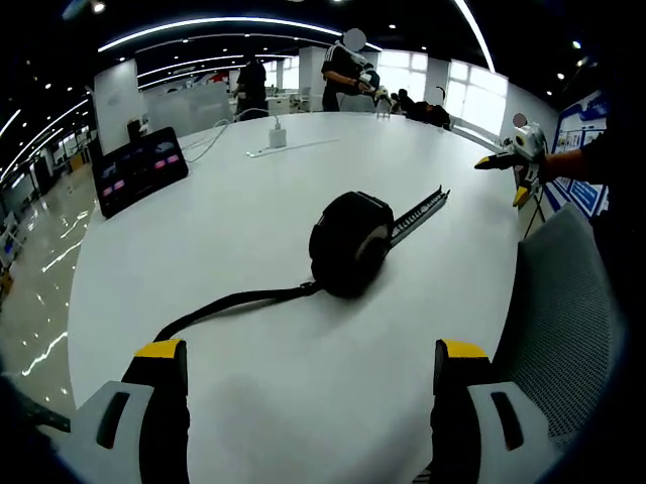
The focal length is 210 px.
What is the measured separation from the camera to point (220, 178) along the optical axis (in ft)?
1.298

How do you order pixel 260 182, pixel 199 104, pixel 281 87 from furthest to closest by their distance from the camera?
pixel 281 87 > pixel 199 104 > pixel 260 182

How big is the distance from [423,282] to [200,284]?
25.2cm

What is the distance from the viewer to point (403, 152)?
610 millimetres

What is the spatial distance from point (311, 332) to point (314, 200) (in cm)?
22.0

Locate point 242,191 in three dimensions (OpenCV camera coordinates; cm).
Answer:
(-13.3, -9.7, 35.6)

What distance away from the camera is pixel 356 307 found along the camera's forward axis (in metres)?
0.198

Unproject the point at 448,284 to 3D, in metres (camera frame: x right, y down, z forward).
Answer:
(0.160, 0.048, 0.223)

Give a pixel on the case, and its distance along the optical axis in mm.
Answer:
(350, 243), 164 mm

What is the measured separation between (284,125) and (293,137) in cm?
24.3

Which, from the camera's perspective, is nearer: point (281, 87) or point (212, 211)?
point (212, 211)

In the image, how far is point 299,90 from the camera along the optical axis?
489.6 cm

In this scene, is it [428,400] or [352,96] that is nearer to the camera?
[428,400]

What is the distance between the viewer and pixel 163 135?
355mm

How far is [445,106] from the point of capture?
3.575 meters

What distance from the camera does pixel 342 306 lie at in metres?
0.198

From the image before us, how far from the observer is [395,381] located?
5.69 inches

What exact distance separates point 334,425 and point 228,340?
114 millimetres
